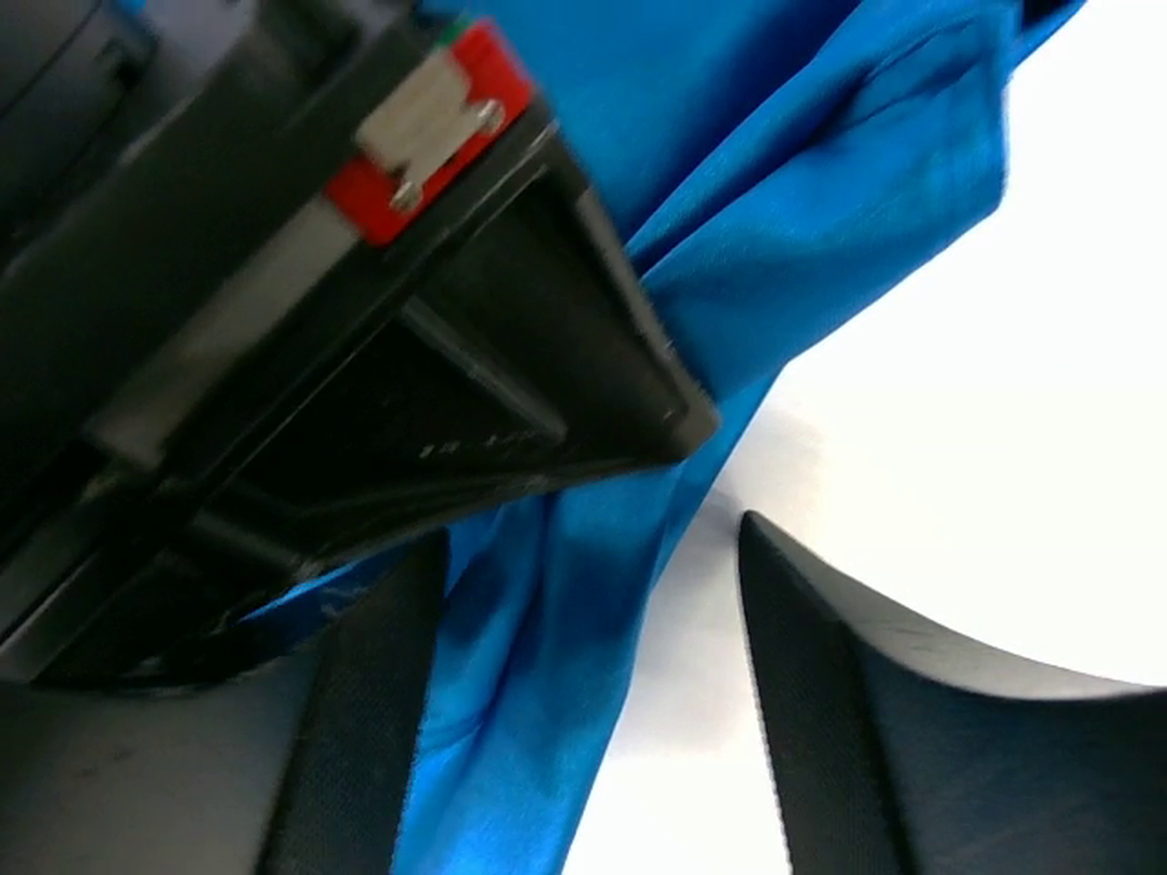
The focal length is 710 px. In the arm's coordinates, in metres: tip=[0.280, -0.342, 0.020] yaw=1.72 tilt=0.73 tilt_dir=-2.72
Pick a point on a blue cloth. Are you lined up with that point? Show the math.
Blue cloth: pixel (784, 154)
Where the gripper would land if it went straight down: (580, 533)
Offset right in the image ≈ 0.038 m
Offset up in the image ≈ 0.072 m
Image right, in the arm's axes = (cos(yaw), sin(yaw)) = (cos(1.72), sin(1.72)) = (-0.149, 0.989)
Image up, in the arm's axes = (-sin(yaw), cos(yaw)) = (-0.989, -0.149)
Move = offset right * image right + offset up * image up = 0.038 * (-0.149, 0.989) + 0.072 * (-0.989, -0.149) = (-0.077, 0.027) m
New position = tip + move = (0.280, -0.342) + (-0.077, 0.027) = (0.203, -0.315) m
Distance to move = sqrt((-0.077)^2 + 0.027^2) = 0.082 m
Lined up (within 0.02 m)? 0.082 >= 0.02, so no
